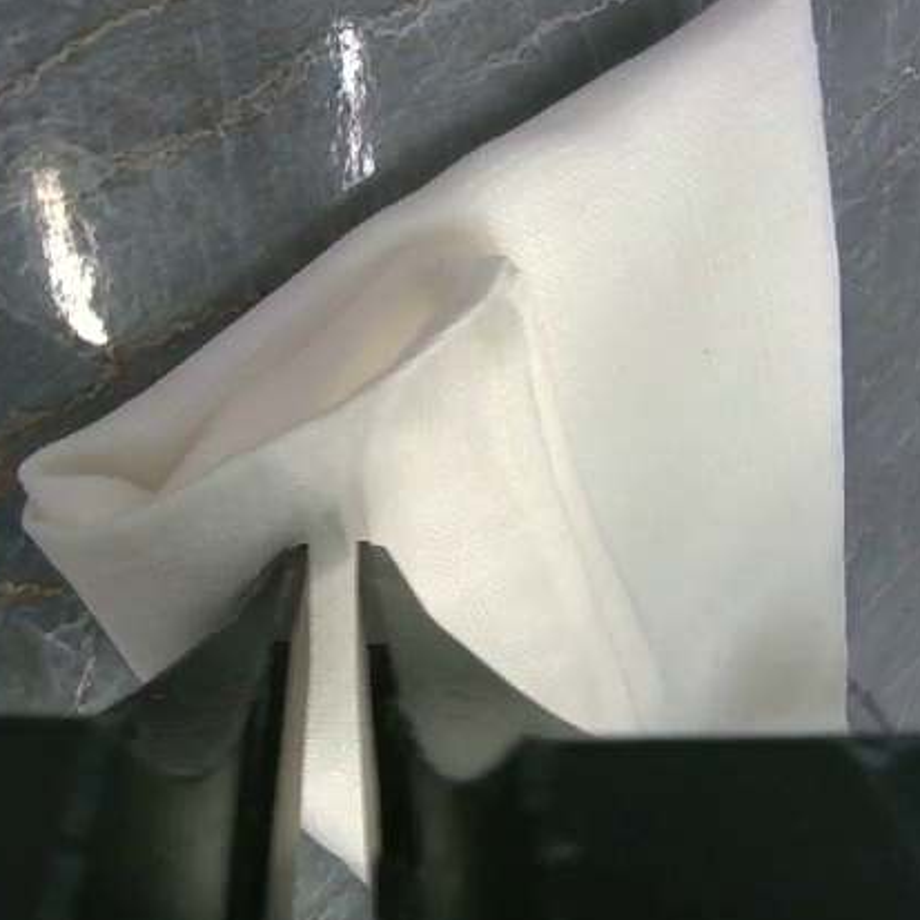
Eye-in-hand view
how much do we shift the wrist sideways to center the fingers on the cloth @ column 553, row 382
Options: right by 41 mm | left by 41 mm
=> right by 41 mm
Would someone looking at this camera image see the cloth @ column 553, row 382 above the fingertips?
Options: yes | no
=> yes
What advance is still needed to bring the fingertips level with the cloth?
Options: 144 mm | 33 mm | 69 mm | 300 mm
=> 33 mm
